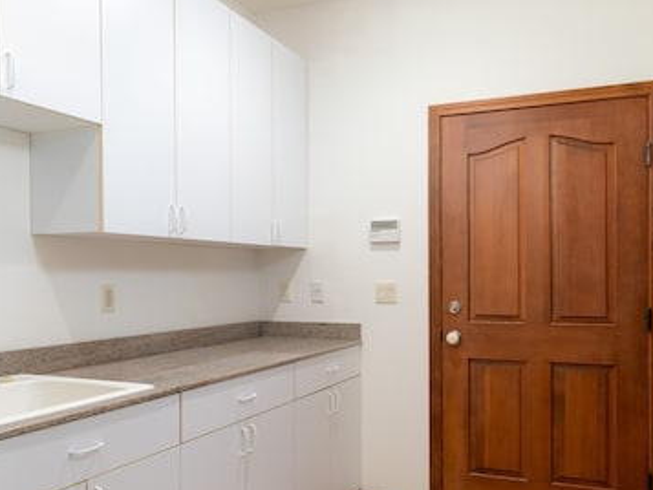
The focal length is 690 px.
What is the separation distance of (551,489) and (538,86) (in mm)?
1863

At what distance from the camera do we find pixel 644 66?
3.20 metres

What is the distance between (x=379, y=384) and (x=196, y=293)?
1061 mm

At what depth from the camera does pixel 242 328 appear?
3.61m

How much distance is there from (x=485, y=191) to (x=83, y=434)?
2328mm

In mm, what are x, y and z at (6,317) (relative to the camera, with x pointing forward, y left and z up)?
(2140, 1033, -233)

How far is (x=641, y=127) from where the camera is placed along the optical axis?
3.19 metres

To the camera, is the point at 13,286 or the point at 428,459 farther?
the point at 428,459

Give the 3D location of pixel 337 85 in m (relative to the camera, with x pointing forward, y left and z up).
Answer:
(3.69, -0.05, 0.84)

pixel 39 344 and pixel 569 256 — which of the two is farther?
pixel 569 256

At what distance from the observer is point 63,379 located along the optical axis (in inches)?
83.0

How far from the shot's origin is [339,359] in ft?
11.0

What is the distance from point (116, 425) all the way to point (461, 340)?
2.03 meters

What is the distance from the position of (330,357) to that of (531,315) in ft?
3.12

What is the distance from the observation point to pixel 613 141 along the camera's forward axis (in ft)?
10.6

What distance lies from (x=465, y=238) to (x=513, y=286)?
0.31 m

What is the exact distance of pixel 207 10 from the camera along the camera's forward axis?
276 cm

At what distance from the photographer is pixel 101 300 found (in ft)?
8.50

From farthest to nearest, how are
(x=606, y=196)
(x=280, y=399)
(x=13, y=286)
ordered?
1. (x=606, y=196)
2. (x=280, y=399)
3. (x=13, y=286)

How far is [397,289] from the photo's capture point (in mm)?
3538

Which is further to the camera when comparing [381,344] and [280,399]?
[381,344]

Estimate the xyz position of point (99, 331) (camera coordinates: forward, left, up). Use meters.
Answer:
(2.58, 0.87, -0.33)

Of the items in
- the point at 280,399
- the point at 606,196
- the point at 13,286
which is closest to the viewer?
the point at 13,286
